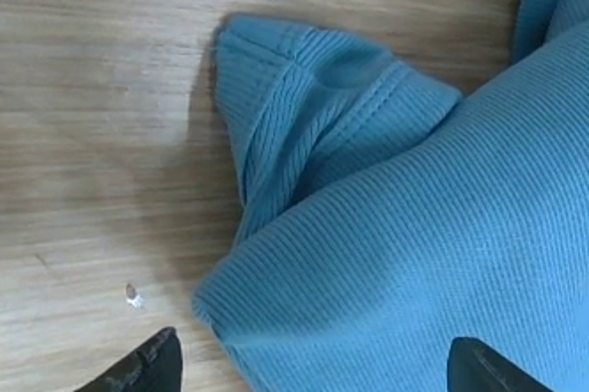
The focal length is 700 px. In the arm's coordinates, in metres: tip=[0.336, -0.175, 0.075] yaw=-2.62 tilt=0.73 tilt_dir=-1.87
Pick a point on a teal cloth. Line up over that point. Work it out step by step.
Teal cloth: pixel (417, 215)
Spot straight below the gripper: (278, 312)
Offset right in the picture ≈ 0.034 m
Offset up in the picture ≈ 0.020 m
Picture right, in the arm's axes = (cos(yaw), sin(yaw)) = (cos(-2.62), sin(-2.62)) = (-0.867, -0.498)
Picture up, in the arm's axes = (-sin(yaw), cos(yaw)) = (0.498, -0.867)
Move = offset right × picture right + offset up × picture up = 0.034 × (-0.867, -0.498) + 0.020 × (0.498, -0.867) = (-0.020, -0.034) m
Goal = tip + move = (0.336, -0.175) + (-0.020, -0.034) = (0.316, -0.209) m
Distance to move = √((-0.020)² + (-0.034)²) = 0.039 m
Lined up before the move (within 0.02 m)? 0.039 ≥ 0.02, so no
